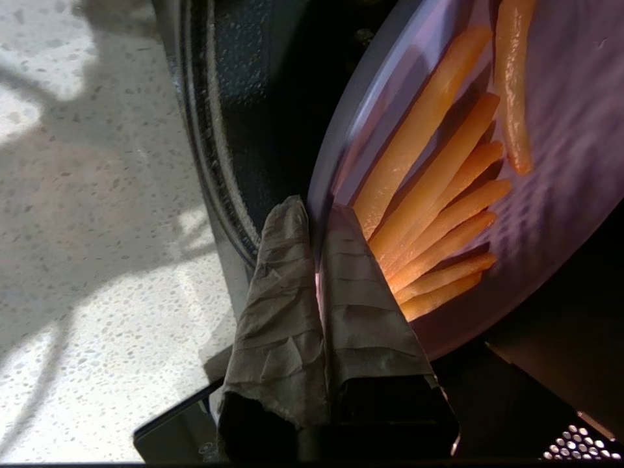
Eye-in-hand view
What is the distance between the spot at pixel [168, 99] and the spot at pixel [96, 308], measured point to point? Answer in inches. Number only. 4.5
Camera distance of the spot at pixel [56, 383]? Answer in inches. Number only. 8.6
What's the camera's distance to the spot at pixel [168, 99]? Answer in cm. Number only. 17.4
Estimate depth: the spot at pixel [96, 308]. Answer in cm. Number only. 20.9
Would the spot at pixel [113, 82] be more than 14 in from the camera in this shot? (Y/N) N
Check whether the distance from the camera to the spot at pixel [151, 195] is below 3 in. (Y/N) N
